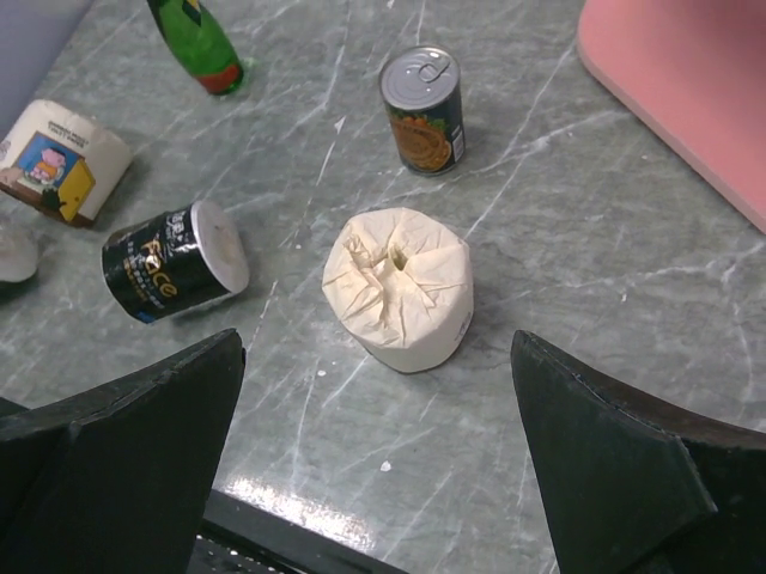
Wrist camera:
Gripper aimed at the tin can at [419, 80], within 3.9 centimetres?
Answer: No
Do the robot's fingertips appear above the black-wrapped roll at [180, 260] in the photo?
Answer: No
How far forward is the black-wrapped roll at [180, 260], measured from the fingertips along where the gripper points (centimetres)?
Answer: Around 20.7 centimetres
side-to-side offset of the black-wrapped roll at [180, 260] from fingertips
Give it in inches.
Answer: Left 7.4 inches
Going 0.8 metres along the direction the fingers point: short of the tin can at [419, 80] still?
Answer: No
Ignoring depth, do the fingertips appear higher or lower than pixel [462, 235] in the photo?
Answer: Lower
